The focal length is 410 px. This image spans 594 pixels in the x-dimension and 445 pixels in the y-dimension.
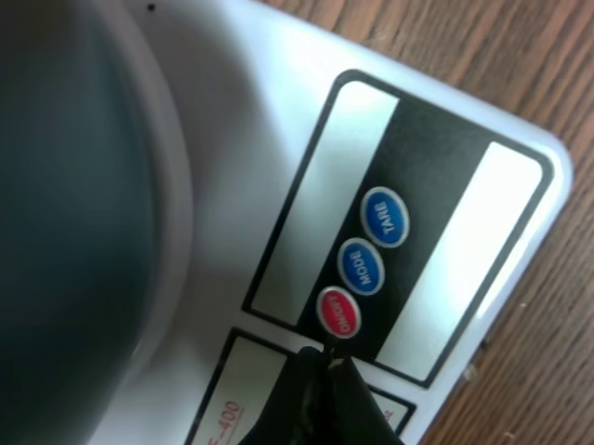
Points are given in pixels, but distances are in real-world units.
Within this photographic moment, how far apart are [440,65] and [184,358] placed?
108mm

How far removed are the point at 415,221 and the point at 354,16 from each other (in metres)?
0.058

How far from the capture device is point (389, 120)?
0.308 feet

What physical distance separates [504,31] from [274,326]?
0.098 m

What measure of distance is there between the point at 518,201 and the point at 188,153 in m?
0.083

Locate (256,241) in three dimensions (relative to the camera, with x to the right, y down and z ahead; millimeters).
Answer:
(-10, 5, 107)

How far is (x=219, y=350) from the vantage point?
0.381ft

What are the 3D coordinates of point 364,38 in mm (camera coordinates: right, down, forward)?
(19, -50, 110)

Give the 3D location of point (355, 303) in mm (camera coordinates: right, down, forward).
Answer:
(16, 21, 106)

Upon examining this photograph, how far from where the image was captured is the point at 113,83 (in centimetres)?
9.8

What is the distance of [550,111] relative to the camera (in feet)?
0.330

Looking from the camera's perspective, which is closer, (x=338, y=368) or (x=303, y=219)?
(x=338, y=368)

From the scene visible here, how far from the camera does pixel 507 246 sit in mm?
96

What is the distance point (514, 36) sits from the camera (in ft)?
0.327

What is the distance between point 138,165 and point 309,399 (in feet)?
0.223

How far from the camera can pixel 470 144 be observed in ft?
0.303

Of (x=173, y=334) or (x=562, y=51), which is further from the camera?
(x=173, y=334)

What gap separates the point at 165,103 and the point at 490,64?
8.4 cm

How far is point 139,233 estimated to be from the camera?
0.348 ft

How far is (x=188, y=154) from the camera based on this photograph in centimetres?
10.6
